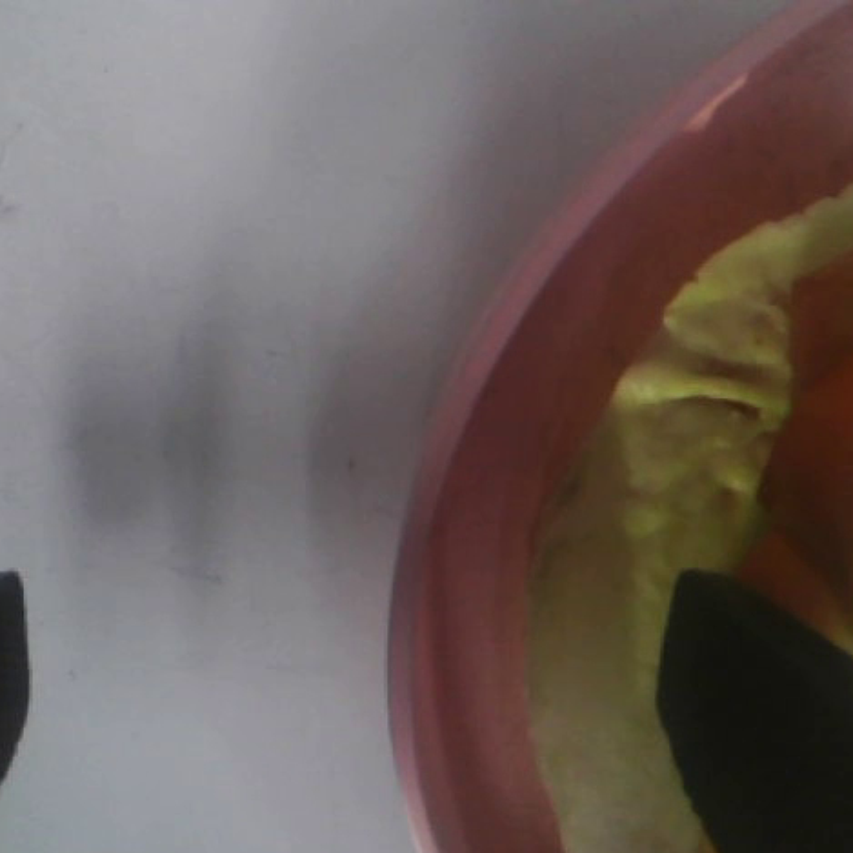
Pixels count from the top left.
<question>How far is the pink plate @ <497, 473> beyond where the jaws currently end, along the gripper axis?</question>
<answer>3.0 centimetres.</answer>
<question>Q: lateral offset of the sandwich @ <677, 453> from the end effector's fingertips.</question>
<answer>5.0 centimetres right.</answer>
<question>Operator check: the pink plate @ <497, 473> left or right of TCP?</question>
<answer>Right.</answer>
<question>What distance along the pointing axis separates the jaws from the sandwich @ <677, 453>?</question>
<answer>2.3 centimetres.</answer>
